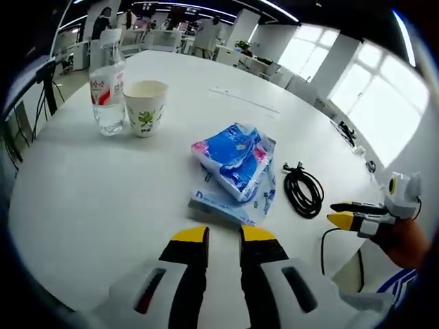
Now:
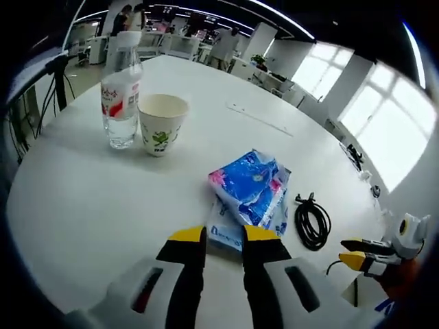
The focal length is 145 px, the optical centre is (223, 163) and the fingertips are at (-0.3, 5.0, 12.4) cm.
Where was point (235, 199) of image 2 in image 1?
[217, 162]
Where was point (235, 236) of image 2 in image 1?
[221, 201]
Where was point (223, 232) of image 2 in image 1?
[209, 197]
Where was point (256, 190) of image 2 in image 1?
[238, 156]
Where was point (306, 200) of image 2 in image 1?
[295, 168]
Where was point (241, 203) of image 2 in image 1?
[222, 166]
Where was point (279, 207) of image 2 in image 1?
[266, 174]
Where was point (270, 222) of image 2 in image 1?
[257, 188]
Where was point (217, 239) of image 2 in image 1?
[201, 201]
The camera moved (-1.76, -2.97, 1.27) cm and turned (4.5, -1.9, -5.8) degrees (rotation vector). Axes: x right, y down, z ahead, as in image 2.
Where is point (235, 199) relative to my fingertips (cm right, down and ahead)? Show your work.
Match in image 1: (217, 162)
Lens distortion: small
Without the rotation = (217, 162) rotated by (-4.5, 1.9, 5.8) degrees = (221, 173)
Shift in y = 173 - 199 = -26 px
Pixels from centre = 173 - 163 = 10 px
Depth = (focal length * move down - pixels from centre * move ahead) / shift = (145 * (-2.97) - 10 * 1.27) / (-26) = (-430.65 - 12.7) / (-26) = -443.35 / (-26) = 17.1 cm
Right of the camera ≈ 1.4 cm
Down from the camera ≈ 4.4 cm
From the fingertips = (right, down, depth) - fingertips = (1.4, 4.4, 17.1) - (-0.3, 5.0, 12.4) = (1.7, -0.6, 4.7) cm
Is that point where the fingertips would close? no
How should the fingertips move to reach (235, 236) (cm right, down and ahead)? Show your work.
Match in image 1: (221, 201)
Lens distortion: too large to triangulate
Depth ≈ 16.8 cm
Right of the camera ≈ 1.5 cm
Down from the camera ≈ 9.4 cm
From the fingertips = (right, down, depth) - fingertips = (1.5, 9.4, 16.8) - (-0.3, 5.0, 12.4) = (1.8, 4.4, 4.4) cm
Is that point where the fingertips would close? no
